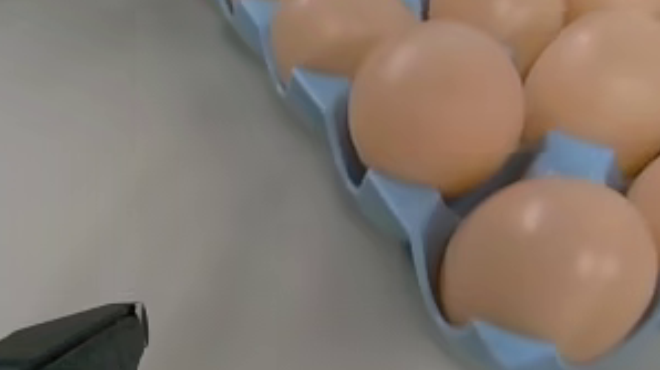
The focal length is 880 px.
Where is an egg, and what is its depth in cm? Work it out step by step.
Pixel: (554, 260)
Endpoints: (456, 231), (653, 295)
Apparent size = √((653 - 456)² + (295 - 231)²) = 207 px
Actual size ≈ 4.3 cm
Depth = focal length × actual size / apparent size = 880 × 4.3 / 207 = 18.3 cm
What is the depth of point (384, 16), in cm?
23.8
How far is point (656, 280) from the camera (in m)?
0.185
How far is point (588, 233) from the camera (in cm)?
17.8
